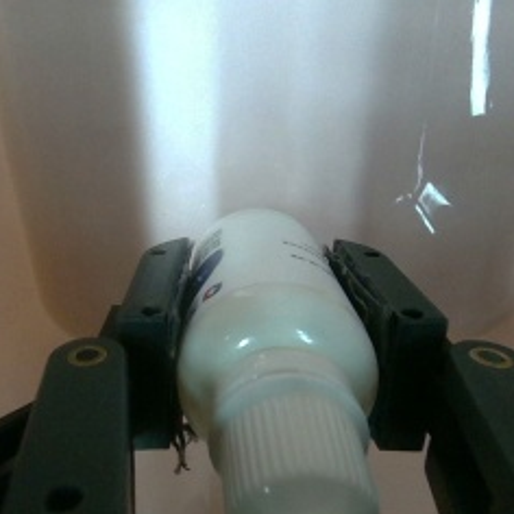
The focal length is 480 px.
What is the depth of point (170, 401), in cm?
7.9
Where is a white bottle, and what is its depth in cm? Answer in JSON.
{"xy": [275, 358], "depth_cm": 6.8}
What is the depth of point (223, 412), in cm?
6.5
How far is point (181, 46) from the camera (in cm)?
11.3
